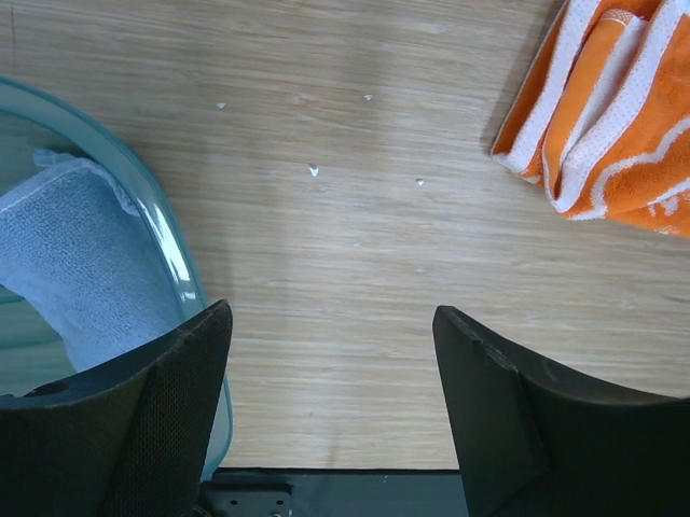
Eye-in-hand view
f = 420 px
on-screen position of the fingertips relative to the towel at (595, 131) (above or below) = below
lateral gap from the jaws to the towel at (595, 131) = right 144 millimeters
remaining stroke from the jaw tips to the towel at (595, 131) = 123 millimeters
